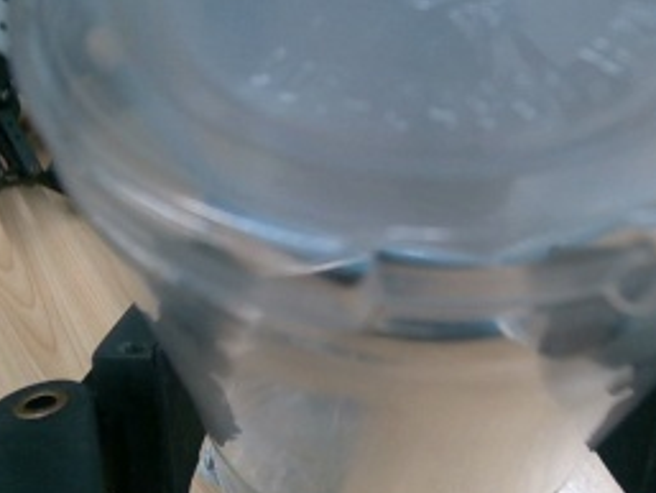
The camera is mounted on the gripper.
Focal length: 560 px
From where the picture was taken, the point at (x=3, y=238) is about 40 centimetres away.
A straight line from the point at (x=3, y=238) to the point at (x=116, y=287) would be 11 centimetres long.
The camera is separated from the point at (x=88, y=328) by 35 centimetres.
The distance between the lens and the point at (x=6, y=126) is 37 centimetres.
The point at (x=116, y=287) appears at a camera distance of 36 centimetres.
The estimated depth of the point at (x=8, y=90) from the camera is 37 centimetres.
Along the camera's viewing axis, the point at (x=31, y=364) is 34 centimetres out.
